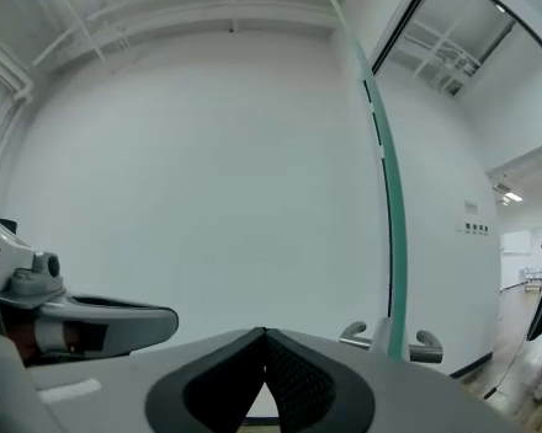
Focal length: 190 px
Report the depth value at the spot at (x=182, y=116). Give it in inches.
Close to 45.8 in.
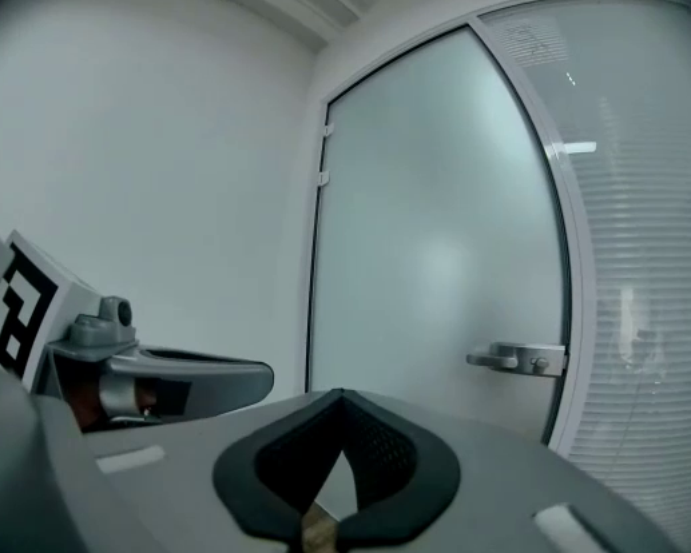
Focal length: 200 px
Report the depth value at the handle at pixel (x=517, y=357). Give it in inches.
Close to 13.4 in.
